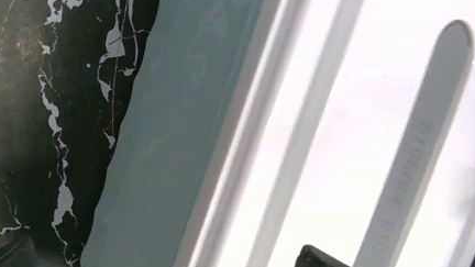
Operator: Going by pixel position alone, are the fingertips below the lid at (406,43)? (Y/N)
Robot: Y.
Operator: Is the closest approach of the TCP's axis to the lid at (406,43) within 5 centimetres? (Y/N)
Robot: N
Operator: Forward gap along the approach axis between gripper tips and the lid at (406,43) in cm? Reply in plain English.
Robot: The lid at (406,43) is 10.2 centimetres ahead.
